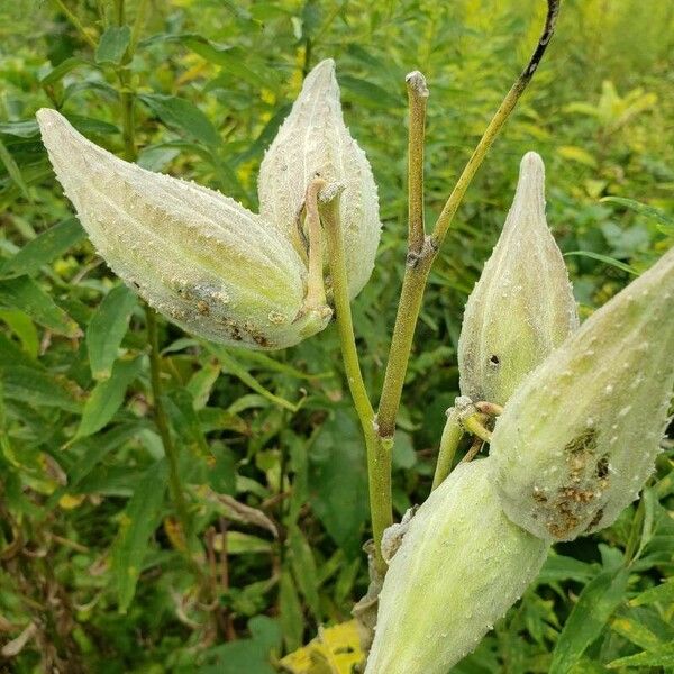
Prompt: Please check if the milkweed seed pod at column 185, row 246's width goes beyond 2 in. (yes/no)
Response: No

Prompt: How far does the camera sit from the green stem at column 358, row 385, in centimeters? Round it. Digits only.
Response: 42

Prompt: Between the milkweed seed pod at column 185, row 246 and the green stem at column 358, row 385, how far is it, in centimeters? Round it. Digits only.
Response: 7

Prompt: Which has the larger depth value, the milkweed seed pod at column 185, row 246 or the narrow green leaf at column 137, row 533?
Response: narrow green leaf

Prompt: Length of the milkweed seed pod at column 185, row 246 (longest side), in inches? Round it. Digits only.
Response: 4

